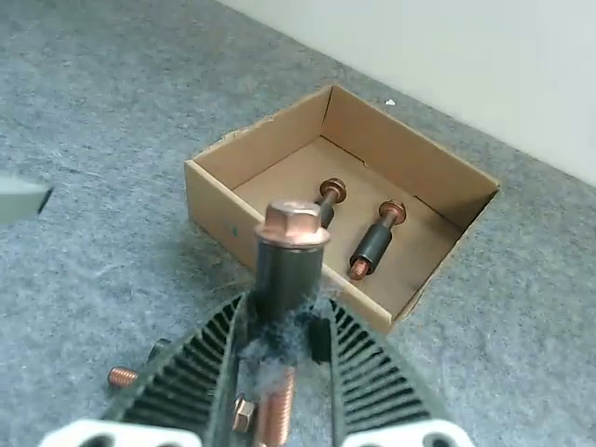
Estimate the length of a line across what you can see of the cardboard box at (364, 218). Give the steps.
True span ≈ 17.4 cm
Edges: (228, 134), (439, 265)
Apparent span = sqrt((439 - 228)^2 + (265 - 134)^2) = 248 px
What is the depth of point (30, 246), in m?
0.254
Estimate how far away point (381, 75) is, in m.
0.461
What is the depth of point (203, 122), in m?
0.362
